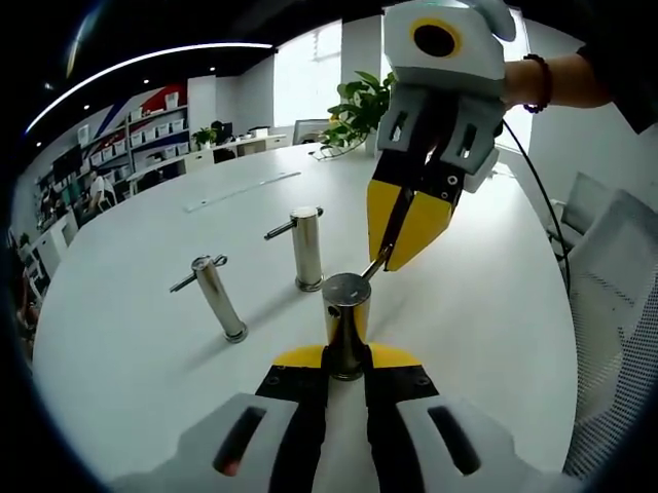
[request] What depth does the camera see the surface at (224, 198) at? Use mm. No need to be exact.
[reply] around 380 mm
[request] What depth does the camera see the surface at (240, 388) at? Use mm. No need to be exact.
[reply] around 100 mm
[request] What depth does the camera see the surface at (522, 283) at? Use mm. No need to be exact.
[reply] around 174 mm
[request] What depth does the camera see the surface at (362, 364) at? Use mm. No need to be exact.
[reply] around 109 mm
